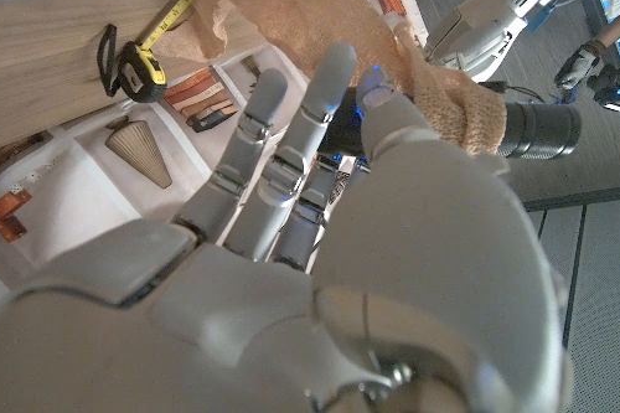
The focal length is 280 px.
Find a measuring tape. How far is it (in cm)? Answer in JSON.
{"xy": [140, 72], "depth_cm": 39.2}
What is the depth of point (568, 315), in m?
1.283
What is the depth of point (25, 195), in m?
0.416
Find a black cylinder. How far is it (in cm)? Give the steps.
Position in the image: (542, 125)
Edge pixels: (506, 129), (579, 134)
Apparent size = √((579 - 506)² + (134 - 129)²) = 73 px
Real size ≈ 3.7 cm
Depth = focal length · real size / apparent size = 280 · 3.7 / 73 = 14.2 cm
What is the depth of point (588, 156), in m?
1.633
